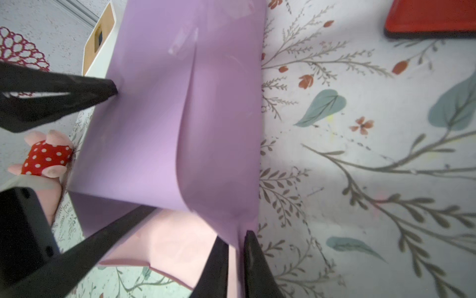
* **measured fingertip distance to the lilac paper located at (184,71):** 9 centimetres.
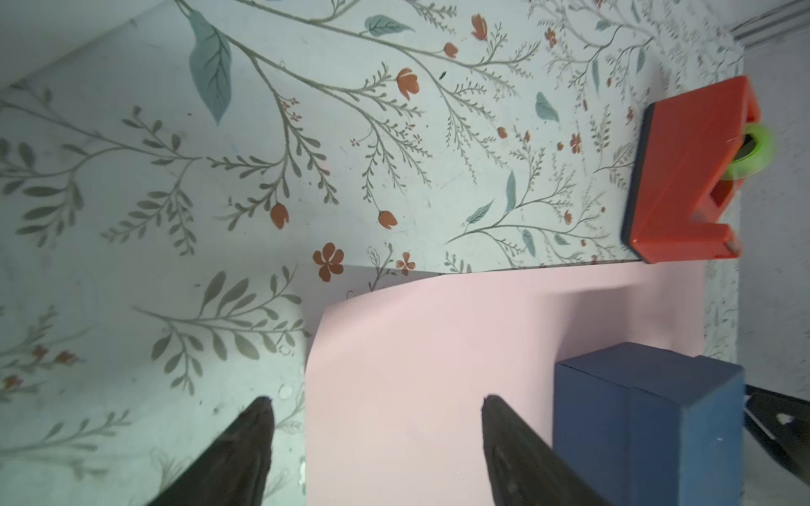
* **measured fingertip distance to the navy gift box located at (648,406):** 18 centimetres.
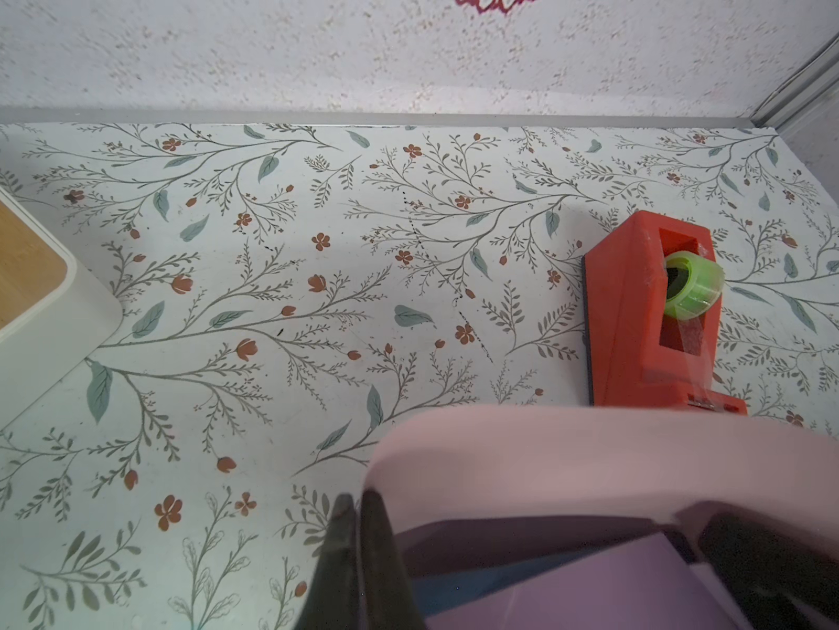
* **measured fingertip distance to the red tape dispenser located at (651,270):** 27 centimetres.
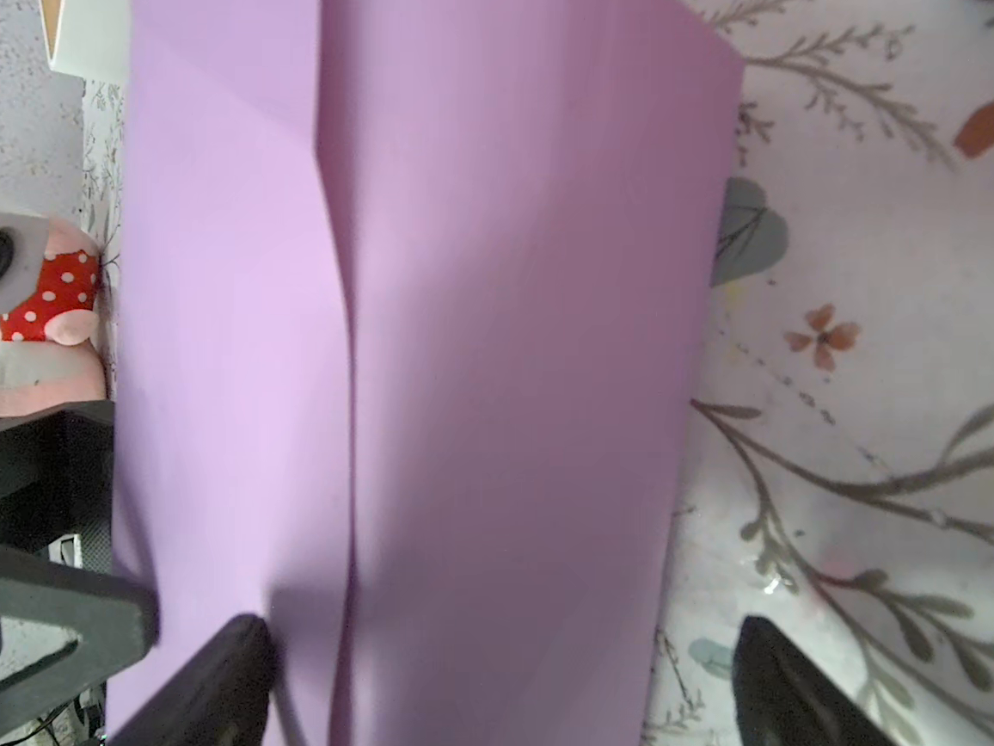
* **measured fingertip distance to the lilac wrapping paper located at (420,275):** 6 centimetres.
